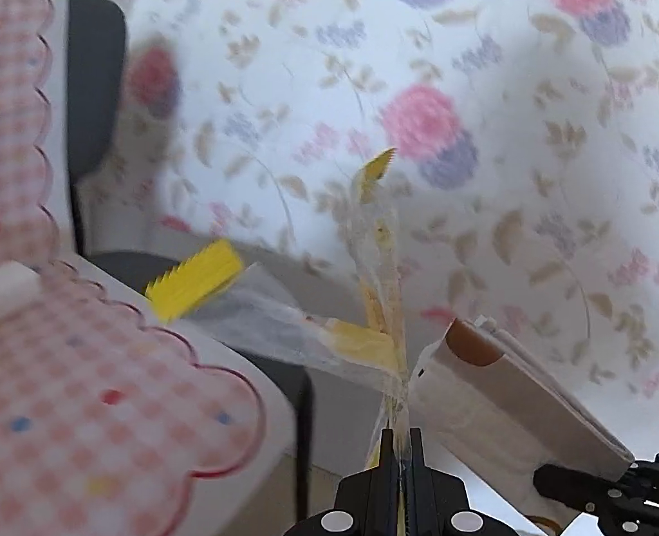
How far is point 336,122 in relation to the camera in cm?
55.3

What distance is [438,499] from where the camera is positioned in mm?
77

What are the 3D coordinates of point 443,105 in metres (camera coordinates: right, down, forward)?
(0.144, -0.229, 0.501)

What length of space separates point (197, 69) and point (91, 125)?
0.249 meters

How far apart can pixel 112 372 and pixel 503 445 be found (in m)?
0.267

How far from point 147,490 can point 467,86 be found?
0.556m

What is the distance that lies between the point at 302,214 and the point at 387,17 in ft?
1.073

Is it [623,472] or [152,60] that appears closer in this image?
[623,472]

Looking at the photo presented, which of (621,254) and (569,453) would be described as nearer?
(569,453)

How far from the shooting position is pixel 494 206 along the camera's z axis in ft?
1.686

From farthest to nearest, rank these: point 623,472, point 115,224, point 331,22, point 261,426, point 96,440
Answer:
point 115,224 → point 331,22 → point 261,426 → point 96,440 → point 623,472

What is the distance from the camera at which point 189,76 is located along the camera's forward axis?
1.985 ft

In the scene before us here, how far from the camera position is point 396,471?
0.300 feet

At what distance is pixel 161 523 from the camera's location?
169 mm

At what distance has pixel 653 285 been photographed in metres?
0.454

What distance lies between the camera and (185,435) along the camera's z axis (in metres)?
0.221

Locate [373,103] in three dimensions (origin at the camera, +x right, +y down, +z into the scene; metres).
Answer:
(0.053, -0.236, 0.530)

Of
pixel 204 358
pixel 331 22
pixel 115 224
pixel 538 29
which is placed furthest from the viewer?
pixel 115 224

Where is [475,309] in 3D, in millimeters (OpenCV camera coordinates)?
(216, 59, 561)

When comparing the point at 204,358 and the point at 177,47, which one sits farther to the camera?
the point at 177,47

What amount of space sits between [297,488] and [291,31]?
0.640 metres

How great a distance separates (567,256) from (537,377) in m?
0.408

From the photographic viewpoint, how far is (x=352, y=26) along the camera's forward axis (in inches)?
19.97
